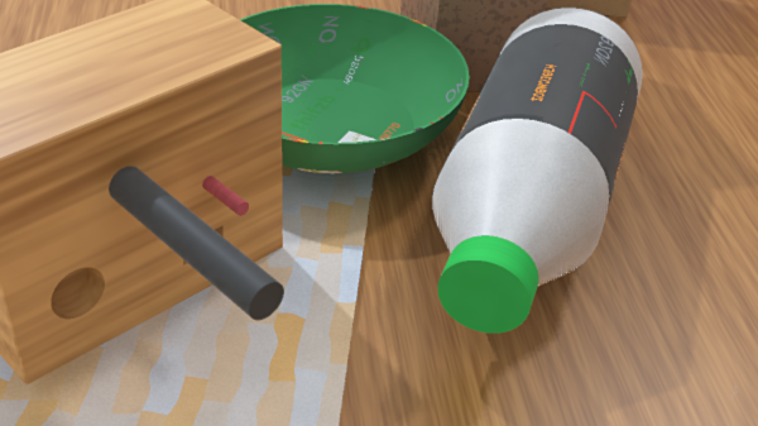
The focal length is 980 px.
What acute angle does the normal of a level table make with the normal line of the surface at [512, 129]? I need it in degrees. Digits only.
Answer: 14
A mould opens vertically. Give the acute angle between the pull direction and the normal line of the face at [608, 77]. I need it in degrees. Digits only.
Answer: 36
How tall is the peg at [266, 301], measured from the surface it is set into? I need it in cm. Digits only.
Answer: 6.8
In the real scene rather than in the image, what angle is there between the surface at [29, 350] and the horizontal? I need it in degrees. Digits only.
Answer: 90
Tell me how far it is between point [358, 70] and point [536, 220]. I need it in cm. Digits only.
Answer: 16.6
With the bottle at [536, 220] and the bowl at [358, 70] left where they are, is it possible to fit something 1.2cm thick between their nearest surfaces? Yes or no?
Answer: no
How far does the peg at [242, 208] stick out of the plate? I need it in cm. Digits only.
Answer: 1.8
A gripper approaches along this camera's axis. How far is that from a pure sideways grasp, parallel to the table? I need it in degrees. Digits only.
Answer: 38
